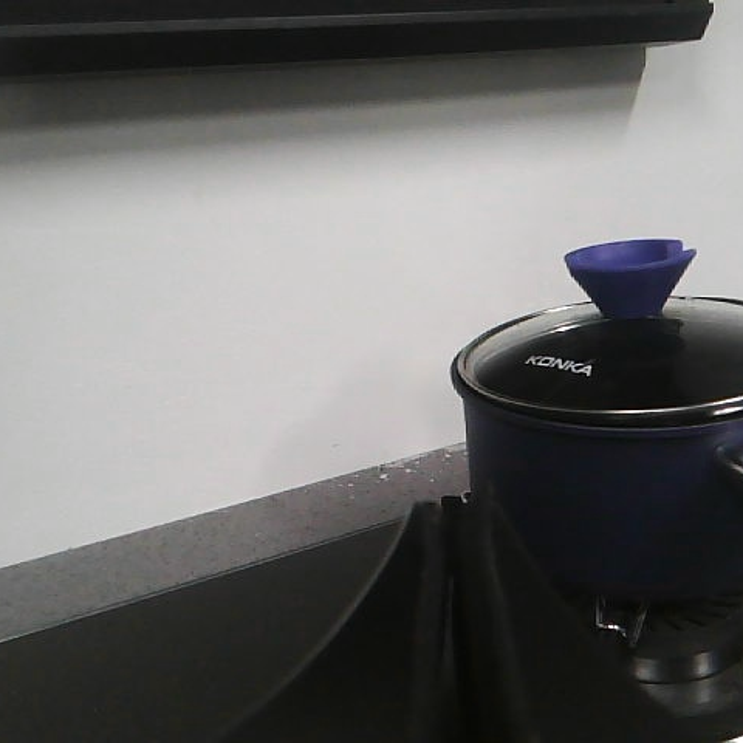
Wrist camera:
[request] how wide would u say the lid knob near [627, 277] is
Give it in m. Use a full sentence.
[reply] The physical width of the lid knob near [627, 277] comes out to 0.044 m.
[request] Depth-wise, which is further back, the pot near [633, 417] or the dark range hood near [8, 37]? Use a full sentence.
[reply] Seen from the camera, of the pot near [633, 417] and the dark range hood near [8, 37] the further one is the dark range hood.
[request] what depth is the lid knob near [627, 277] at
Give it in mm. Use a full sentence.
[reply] The lid knob near [627, 277] is at a depth of 329 mm.
